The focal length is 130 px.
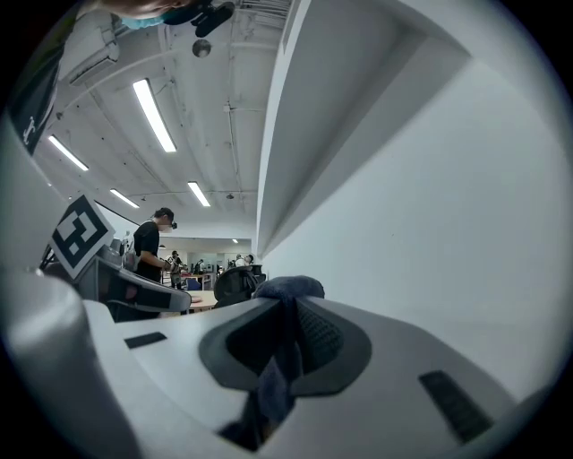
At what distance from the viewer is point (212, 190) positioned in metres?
3.358

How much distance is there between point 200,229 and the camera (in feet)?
12.931

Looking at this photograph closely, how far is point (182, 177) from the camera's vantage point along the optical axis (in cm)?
272.3

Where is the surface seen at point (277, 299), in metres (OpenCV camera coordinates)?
(-0.010, 0.054, 0.097)

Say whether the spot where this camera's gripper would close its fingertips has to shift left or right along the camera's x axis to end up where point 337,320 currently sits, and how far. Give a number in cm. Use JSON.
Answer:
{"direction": "right", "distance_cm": 3.3}

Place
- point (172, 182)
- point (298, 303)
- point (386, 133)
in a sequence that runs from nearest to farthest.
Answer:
point (298, 303)
point (386, 133)
point (172, 182)

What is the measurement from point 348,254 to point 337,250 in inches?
1.69

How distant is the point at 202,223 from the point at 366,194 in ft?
15.896

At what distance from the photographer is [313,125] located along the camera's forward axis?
30.6 centimetres

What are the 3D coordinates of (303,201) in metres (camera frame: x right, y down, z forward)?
(0.056, -0.120, 0.562)

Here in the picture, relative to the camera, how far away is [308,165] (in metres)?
0.463

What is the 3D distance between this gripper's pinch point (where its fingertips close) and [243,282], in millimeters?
717

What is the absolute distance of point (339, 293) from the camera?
0.300m

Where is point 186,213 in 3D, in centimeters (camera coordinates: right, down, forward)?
(-349.4, -52.5, 384.5)

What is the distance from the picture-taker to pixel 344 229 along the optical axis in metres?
0.296

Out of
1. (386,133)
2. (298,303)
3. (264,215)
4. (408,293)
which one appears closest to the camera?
(298,303)

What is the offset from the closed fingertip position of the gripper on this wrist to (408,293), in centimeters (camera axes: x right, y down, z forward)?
(17.0, 3.6, 3.3)

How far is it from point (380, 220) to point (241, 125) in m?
2.329

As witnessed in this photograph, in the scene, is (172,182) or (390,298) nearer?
(390,298)

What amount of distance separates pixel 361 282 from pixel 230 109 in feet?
7.166

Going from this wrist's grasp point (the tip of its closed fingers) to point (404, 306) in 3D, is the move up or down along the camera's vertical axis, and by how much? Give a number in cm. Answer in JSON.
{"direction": "down", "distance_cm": 5.6}

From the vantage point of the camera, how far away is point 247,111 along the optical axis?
4.821ft

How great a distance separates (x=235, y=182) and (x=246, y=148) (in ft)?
4.051

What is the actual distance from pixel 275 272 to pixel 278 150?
1.169 m

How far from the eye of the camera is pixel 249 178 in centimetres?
293.3

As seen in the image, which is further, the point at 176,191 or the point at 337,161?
the point at 176,191

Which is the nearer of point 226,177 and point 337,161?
point 337,161
